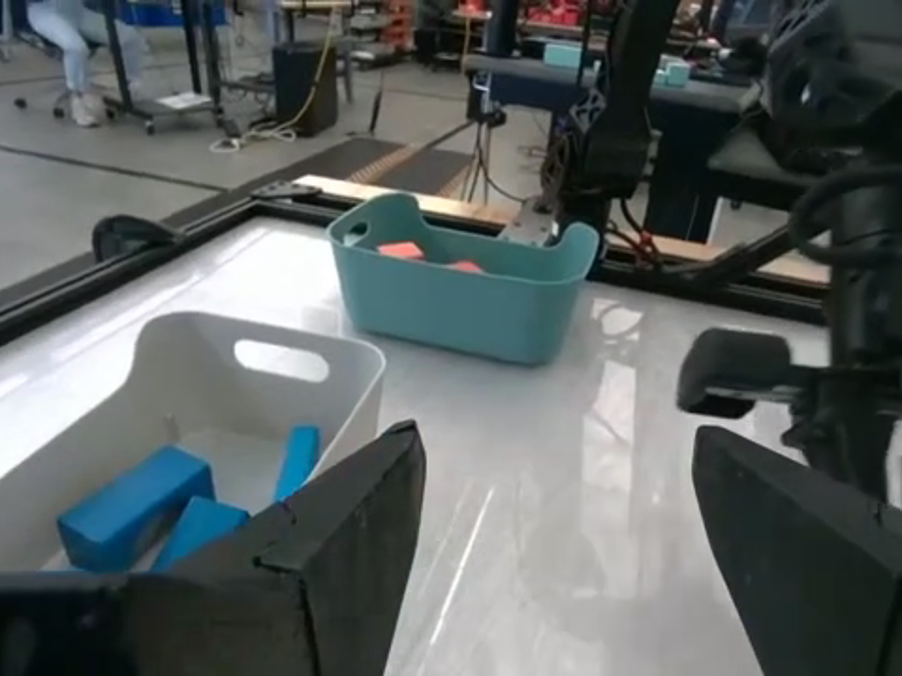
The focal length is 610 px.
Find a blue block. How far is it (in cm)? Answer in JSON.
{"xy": [111, 526], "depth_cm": 27.5}
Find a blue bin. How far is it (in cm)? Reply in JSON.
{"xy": [495, 312], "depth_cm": 46.0}
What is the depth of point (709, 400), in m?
0.279
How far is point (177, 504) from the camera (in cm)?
30.1
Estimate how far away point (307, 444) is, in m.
0.345
